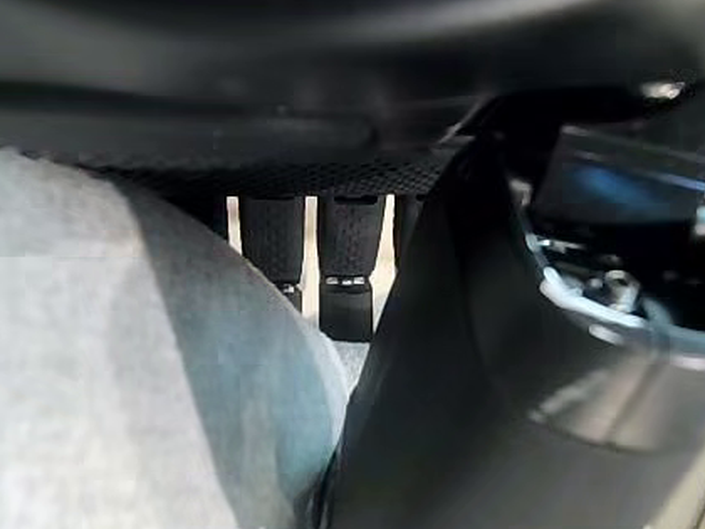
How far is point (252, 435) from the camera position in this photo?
0.077 m

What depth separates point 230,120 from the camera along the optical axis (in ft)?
0.195

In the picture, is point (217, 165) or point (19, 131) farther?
point (217, 165)

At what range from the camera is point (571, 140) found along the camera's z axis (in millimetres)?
54

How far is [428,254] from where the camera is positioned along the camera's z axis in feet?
0.207

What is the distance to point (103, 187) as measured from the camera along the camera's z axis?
0.241 ft

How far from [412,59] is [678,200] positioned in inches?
1.22

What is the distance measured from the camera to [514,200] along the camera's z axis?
52 mm

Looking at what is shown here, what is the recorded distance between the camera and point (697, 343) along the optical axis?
49 mm

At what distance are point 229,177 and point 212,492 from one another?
5.4cm

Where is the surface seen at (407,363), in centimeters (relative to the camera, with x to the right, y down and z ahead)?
(0.7, 1.3, 6.7)

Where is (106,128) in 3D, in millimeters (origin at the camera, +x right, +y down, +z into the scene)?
(-31, -17, 62)

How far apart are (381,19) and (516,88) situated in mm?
16

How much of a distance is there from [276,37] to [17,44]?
0.092 feet

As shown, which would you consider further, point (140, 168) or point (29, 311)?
point (140, 168)

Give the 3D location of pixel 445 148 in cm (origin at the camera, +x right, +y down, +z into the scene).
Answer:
(1.2, -1.5, 6.8)

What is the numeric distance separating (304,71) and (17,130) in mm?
39

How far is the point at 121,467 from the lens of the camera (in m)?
0.059

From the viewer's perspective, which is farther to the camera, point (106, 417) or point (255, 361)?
point (255, 361)

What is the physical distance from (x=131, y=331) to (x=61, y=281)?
11 mm

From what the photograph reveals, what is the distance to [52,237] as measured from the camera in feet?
0.208
